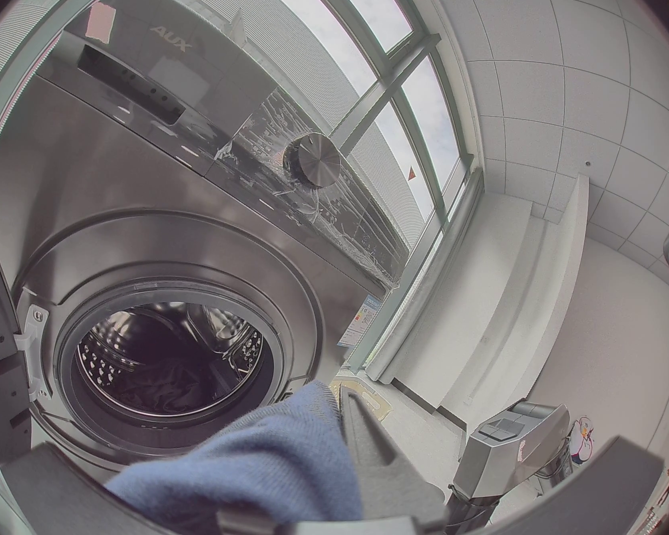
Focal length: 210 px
Question: Say whether the surface at (285, 359) is located less than 0.7 meters from the camera that shot this.
A. No
B. Yes
Answer: B

Question: How far apart, point to point, are the surface at (397, 324) and the surface at (417, 414)?
A. 0.96 meters
B. 1.96 meters
Answer: A

Question: how far away is the surface at (163, 409) from the camera in this shot
A. 0.15 meters
B. 0.09 meters
C. 0.26 meters
D. 0.05 meters
Answer: C

Question: Say which is more distant from the camera: the surface at (397, 324) or the surface at (423, 442).
A. the surface at (423, 442)
B. the surface at (397, 324)
Answer: B

Question: What distance separates the surface at (192, 262) from the camera?
A. 0.33 meters
B. 0.61 meters
C. 0.10 meters
D. 0.18 meters
Answer: D

Question: quick q: the surface at (417, 414) under 1 meter from the cam?
A. Yes
B. No
Answer: B

Question: Give the 3D distance separating the surface at (285, 359) and the surface at (502, 207).
A. 3.20 meters
B. 14.21 meters
C. 5.26 meters
D. 8.65 meters
Answer: A

